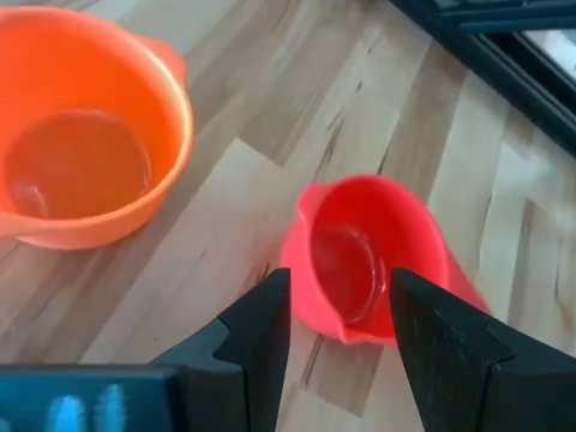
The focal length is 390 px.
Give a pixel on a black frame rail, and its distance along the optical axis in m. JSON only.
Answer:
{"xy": [523, 72], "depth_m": 0.342}

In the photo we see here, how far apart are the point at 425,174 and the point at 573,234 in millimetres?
166

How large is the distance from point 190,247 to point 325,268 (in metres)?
0.072

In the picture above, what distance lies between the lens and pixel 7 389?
0.120 feet

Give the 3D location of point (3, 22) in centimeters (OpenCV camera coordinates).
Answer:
(-10.0, -6.8, 14.1)

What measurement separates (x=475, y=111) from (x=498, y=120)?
0.028 metres

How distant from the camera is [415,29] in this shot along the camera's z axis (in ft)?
1.085

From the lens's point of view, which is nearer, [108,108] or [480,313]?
[480,313]

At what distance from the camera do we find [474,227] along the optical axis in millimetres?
278

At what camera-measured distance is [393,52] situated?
307 millimetres

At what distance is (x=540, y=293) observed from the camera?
28.3 cm

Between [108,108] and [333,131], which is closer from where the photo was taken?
[108,108]

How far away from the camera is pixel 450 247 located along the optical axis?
26.2cm

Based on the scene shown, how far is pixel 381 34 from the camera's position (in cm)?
30.9

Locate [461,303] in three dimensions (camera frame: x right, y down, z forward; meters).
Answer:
(0.037, 0.019, 0.081)

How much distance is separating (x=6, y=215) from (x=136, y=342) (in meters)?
0.076

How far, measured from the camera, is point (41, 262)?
0.167 metres
